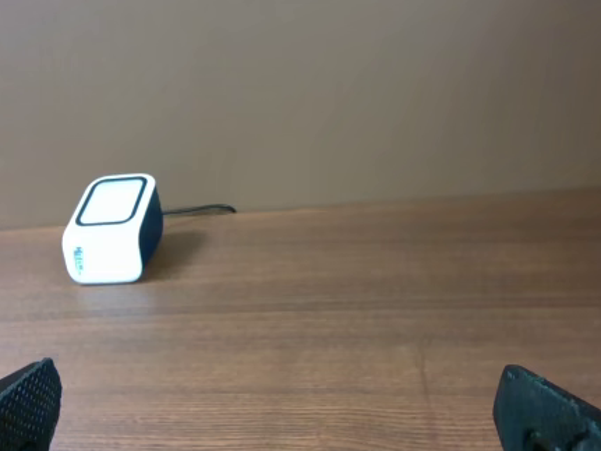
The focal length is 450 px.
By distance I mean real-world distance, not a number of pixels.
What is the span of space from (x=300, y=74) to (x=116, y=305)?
1.134 feet

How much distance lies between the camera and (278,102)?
57.8 cm

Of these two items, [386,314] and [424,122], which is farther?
[424,122]

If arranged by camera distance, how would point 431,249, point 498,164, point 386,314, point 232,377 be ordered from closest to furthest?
point 232,377
point 386,314
point 431,249
point 498,164

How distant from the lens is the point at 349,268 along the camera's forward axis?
0.49 meters

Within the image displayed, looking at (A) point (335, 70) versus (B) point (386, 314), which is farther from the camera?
(A) point (335, 70)

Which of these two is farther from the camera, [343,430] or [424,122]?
[424,122]

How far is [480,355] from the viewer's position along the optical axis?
359 millimetres

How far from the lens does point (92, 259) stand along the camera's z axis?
48.1 cm

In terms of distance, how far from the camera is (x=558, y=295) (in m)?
0.42

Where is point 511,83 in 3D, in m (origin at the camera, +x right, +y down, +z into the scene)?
(0.258, -0.175, 0.564)

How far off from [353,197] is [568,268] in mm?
274

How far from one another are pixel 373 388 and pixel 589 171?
0.47m

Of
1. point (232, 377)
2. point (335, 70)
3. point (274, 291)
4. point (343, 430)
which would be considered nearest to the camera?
point (343, 430)

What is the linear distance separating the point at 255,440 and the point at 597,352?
0.26 m

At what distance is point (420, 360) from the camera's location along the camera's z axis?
35.9 cm

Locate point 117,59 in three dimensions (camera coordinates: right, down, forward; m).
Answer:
(-0.231, -0.210, 0.556)

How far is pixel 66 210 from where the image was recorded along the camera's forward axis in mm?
654

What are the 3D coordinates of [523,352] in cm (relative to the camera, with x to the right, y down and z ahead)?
(17.2, 9.8, 35.8)

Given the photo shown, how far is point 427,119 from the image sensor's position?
58.6 cm

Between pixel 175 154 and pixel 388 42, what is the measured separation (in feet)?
1.02

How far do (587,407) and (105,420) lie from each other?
0.33 m

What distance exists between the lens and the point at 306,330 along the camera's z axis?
402 millimetres
